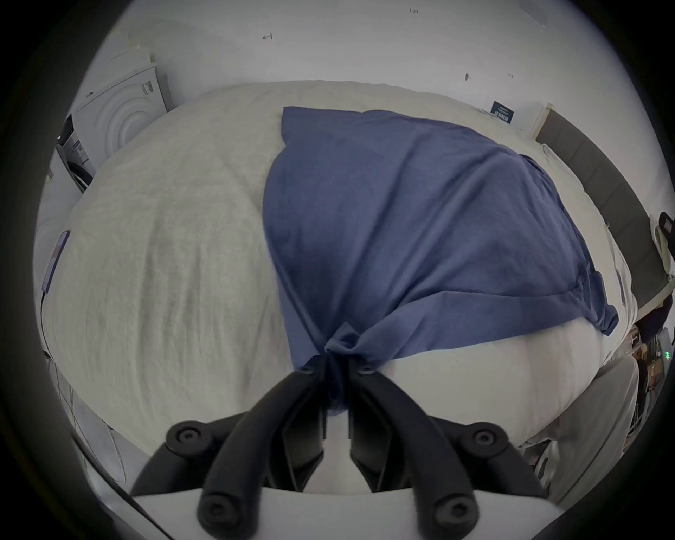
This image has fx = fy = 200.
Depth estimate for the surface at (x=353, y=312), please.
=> Around 0.142 meters.
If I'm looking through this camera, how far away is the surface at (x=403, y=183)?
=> Around 0.204 meters.
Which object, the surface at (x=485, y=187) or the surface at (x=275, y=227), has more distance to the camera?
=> The surface at (x=485, y=187).
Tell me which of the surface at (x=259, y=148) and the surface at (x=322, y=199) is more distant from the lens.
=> The surface at (x=259, y=148).
